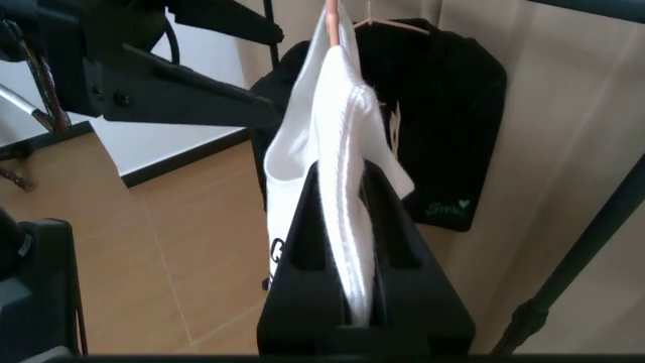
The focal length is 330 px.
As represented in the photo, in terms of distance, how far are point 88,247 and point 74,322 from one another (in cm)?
140.9

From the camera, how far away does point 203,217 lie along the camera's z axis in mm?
1619

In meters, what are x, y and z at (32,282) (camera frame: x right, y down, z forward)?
(-0.343, 0.121, 0.380)

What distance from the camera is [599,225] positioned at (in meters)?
0.294

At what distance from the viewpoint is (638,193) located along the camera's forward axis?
0.262m

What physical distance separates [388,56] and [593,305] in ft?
2.089

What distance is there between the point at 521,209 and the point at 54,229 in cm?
84.4

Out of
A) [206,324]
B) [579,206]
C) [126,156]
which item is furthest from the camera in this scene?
[126,156]

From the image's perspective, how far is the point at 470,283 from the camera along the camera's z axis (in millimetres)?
985

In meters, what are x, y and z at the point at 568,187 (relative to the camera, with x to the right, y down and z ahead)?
(0.453, 0.011, 0.584)

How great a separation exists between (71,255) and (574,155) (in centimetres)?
79.7

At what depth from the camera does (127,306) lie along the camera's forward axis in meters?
1.275

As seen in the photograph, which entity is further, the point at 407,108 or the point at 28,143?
the point at 28,143

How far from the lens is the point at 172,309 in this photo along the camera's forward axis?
4.149ft

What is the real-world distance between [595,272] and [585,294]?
0.071 meters

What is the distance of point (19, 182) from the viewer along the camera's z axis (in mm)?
1849

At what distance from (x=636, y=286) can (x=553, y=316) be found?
0.225m

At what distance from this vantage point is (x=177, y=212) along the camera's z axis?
1.653 metres

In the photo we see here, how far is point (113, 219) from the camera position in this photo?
1625 millimetres

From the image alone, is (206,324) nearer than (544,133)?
No

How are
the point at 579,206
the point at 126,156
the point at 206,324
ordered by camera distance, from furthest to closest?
the point at 126,156 > the point at 206,324 > the point at 579,206

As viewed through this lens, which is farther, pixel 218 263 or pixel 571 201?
pixel 218 263

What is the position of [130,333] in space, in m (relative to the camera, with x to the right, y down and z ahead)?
(-0.711, 0.570, 1.196)
